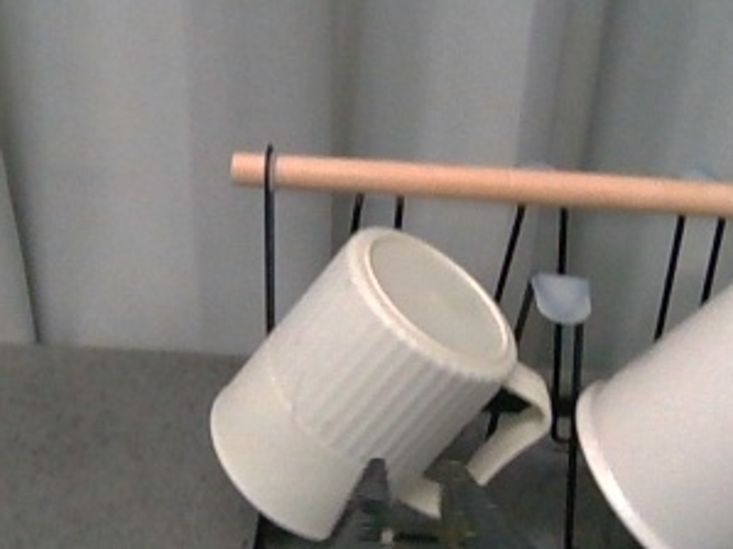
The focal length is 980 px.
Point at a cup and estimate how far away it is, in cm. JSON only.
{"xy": [391, 354], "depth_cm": 32.5}
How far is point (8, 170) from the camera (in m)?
0.527
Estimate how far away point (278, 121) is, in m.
0.484
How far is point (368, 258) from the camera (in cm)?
34.5
